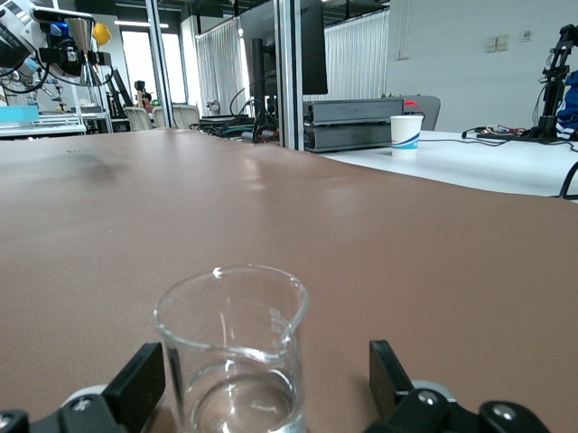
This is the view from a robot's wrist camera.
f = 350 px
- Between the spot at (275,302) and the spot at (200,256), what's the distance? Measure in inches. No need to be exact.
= 4
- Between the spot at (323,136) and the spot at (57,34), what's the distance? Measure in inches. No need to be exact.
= 22
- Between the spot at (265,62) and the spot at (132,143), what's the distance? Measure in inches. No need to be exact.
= 21
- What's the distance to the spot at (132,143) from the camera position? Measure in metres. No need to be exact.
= 1.13
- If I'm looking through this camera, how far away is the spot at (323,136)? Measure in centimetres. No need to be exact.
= 84
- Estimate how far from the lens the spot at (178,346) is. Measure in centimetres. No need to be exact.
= 17
